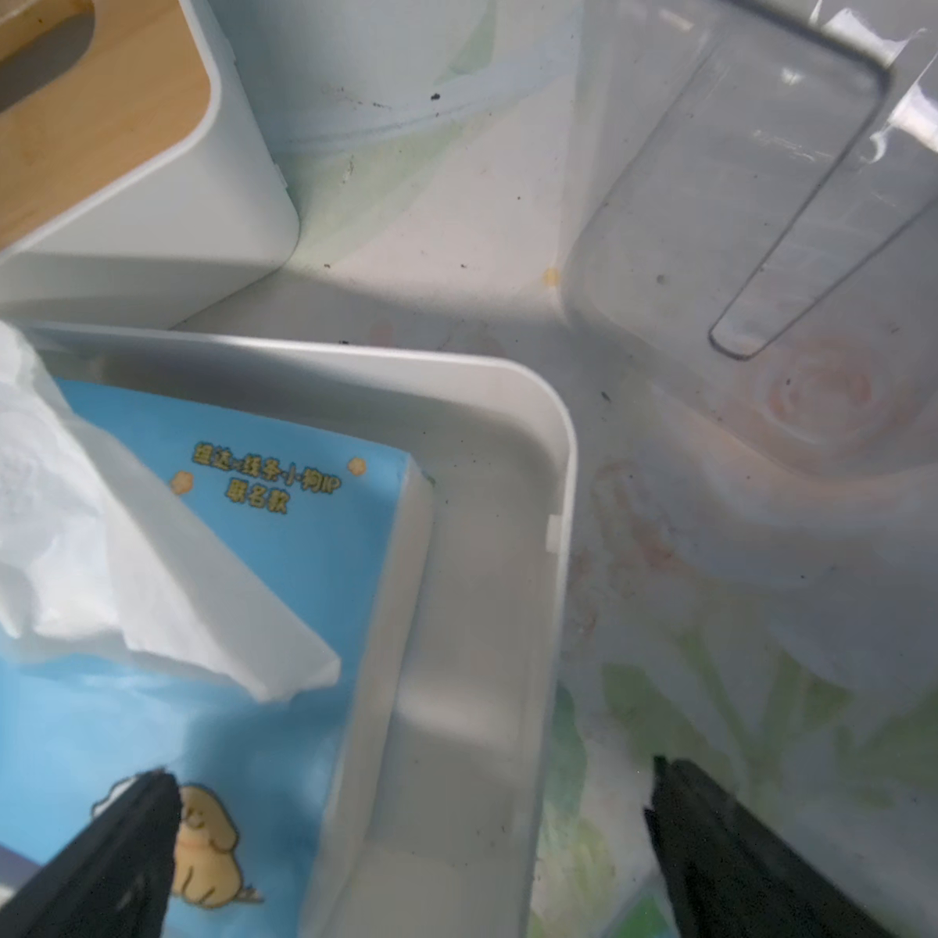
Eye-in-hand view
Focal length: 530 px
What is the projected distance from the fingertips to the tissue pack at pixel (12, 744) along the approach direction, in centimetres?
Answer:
1.7 centimetres from the fingertips.
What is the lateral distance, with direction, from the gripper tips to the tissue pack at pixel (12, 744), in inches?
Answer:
Should be 3.4 inches left.
